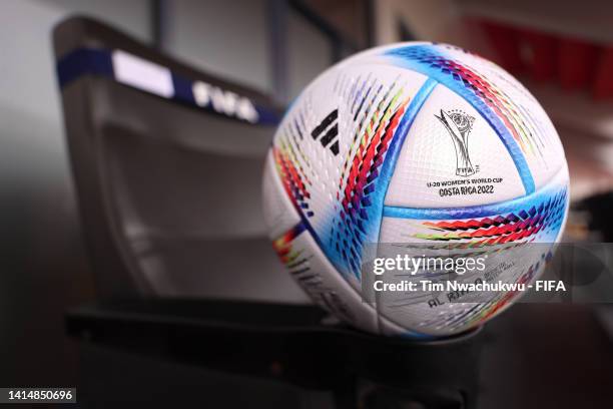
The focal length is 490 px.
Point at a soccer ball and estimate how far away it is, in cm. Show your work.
Pixel: (414, 183)
Edge pixels: (266, 208), (564, 159)
Span in pixels = sqrt((564 - 266)**2 + (208 - 159)**2) = 302 px
Real span ~ 22.0 cm
Depth = focal length * real span / span in pixels = 490 * 22.0 / 302 = 35.7 cm
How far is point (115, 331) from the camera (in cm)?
48.3
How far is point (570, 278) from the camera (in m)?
0.394
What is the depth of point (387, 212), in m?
0.352
